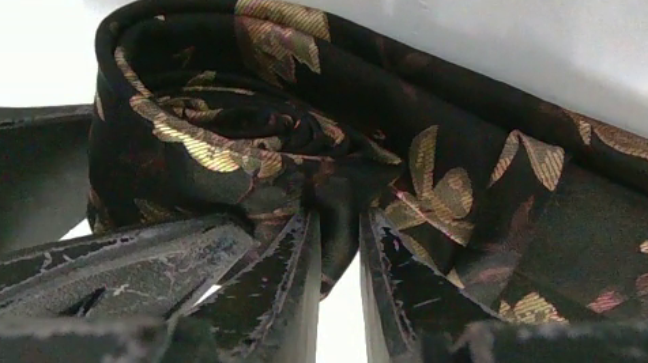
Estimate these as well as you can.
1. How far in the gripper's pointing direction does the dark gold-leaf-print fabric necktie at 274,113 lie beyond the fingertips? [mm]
19mm.
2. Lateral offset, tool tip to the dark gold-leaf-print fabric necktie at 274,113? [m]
0.016m left.
